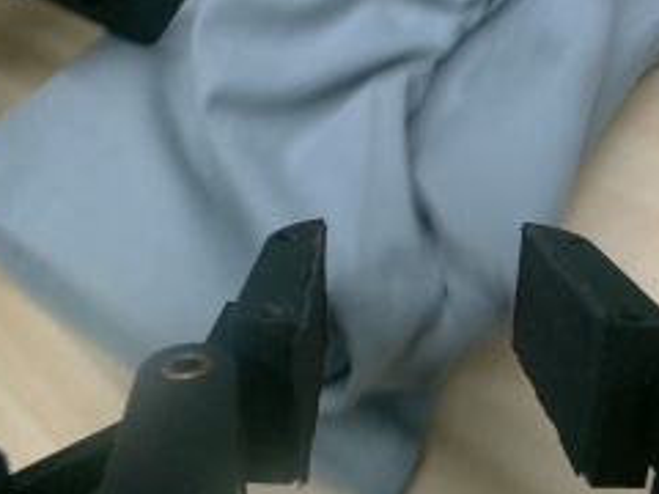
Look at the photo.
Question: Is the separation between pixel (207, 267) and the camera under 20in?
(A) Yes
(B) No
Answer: (A)

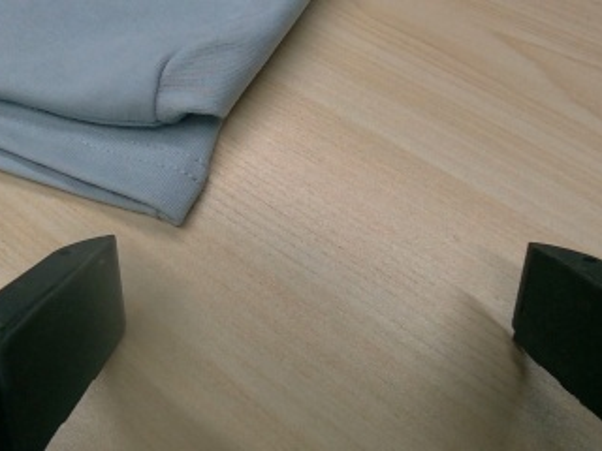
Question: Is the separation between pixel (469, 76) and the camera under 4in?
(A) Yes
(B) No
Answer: (B)

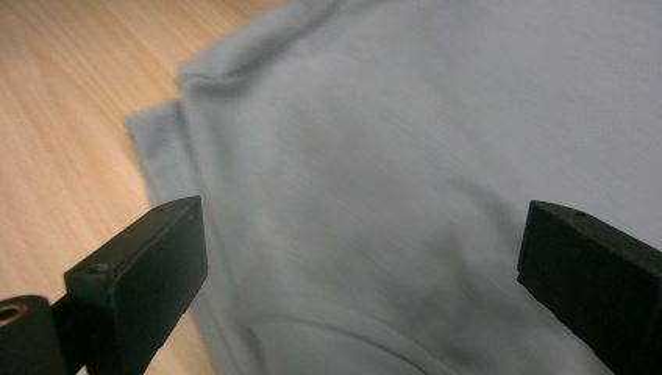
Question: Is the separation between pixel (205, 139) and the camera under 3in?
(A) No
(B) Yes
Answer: (A)

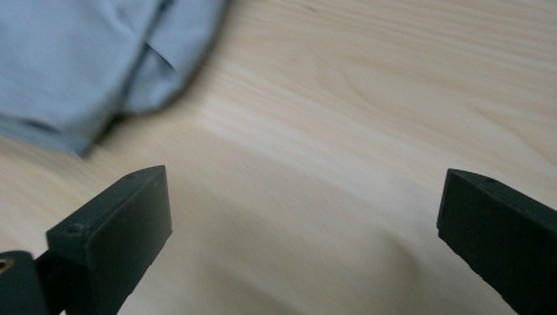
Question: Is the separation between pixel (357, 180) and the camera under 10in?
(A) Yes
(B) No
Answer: (A)

